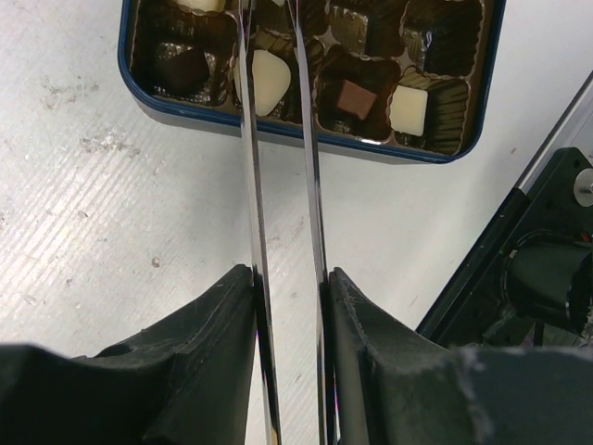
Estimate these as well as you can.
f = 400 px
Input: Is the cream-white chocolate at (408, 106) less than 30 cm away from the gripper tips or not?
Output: yes
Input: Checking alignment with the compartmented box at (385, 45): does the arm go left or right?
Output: right
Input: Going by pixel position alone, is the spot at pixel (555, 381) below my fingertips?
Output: yes
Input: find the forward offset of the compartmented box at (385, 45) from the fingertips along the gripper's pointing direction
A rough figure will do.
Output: around 14 cm
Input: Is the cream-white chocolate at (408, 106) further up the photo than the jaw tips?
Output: yes
